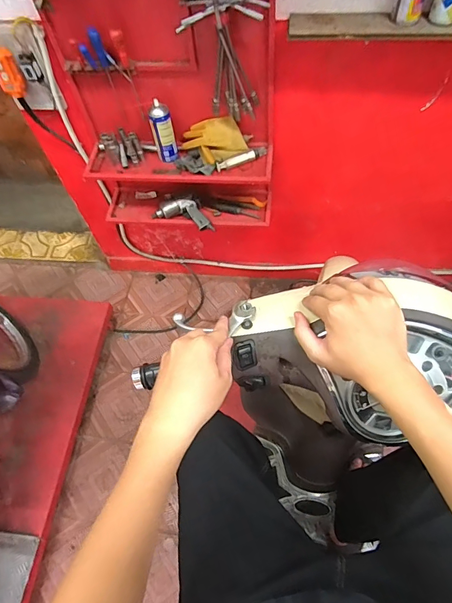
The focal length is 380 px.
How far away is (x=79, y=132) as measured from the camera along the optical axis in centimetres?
132.4

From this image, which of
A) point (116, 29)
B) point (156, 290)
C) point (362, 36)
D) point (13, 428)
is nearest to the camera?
point (362, 36)

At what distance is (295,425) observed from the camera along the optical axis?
953mm

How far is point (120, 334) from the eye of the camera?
70.36 inches

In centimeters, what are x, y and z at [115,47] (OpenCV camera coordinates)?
(-27.9, -64.1, 107.5)

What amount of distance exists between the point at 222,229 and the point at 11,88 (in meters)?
0.827

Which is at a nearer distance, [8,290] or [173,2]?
[173,2]

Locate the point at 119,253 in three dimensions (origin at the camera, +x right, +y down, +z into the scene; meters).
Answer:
(-0.474, -0.206, 1.804)

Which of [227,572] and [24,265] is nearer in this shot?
[227,572]

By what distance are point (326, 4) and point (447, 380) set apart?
3.140 feet

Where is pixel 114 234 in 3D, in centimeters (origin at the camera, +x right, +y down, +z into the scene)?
(-47.2, -27.3, 171.5)

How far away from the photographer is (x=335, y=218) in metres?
1.549

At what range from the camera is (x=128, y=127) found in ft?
4.244

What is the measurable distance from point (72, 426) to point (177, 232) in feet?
2.968

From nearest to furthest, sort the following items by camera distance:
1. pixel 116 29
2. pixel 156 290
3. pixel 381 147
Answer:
1. pixel 116 29
2. pixel 381 147
3. pixel 156 290

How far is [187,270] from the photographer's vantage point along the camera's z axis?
6.238 ft

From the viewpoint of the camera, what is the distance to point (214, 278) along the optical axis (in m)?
1.875

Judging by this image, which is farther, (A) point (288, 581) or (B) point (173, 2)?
(B) point (173, 2)

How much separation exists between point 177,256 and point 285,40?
98.4 centimetres

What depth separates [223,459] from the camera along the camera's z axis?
0.590 m

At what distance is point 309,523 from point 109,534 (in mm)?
825

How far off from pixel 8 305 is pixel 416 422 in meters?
1.735

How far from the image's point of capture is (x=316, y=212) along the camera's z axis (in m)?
1.539
